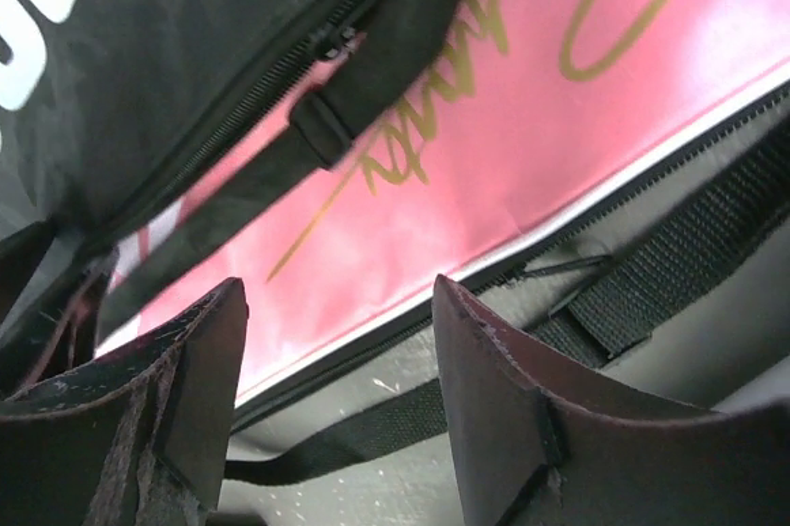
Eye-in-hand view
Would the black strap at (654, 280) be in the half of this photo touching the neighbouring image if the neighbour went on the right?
yes

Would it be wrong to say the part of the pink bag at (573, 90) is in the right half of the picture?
no

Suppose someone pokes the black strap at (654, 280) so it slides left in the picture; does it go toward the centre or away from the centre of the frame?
toward the centre

